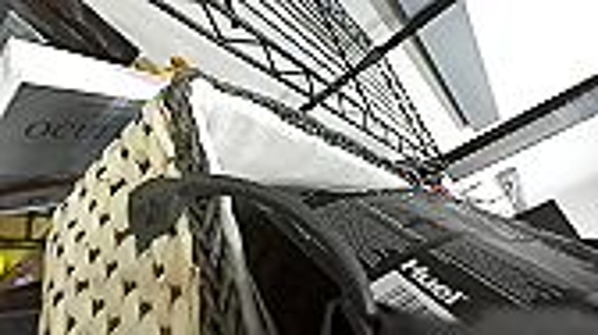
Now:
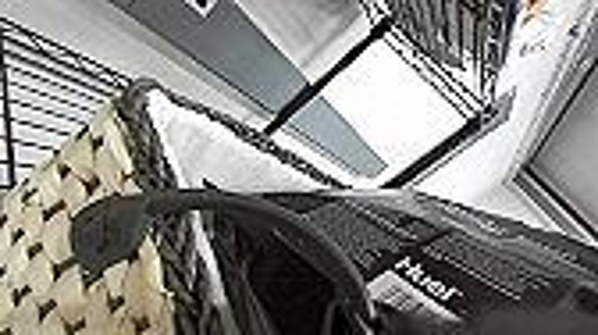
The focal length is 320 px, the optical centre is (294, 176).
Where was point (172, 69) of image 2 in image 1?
out of view
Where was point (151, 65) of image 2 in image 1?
out of view
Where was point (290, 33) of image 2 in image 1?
out of view
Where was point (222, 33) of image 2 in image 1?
out of view
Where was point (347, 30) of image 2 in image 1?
out of view
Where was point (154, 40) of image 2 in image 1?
out of view
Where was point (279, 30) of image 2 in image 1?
out of view
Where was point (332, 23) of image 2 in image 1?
out of view
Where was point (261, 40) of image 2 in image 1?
out of view
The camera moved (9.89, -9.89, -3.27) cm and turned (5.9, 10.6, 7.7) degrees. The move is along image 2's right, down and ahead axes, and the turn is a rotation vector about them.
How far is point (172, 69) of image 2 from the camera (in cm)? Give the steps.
Same point in image 1: out of view, so can't triangulate
Estimated depth ≈ 65.9 cm
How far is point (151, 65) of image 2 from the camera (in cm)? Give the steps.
Same point in image 1: out of view, so can't triangulate
Estimated depth ≈ 62.9 cm
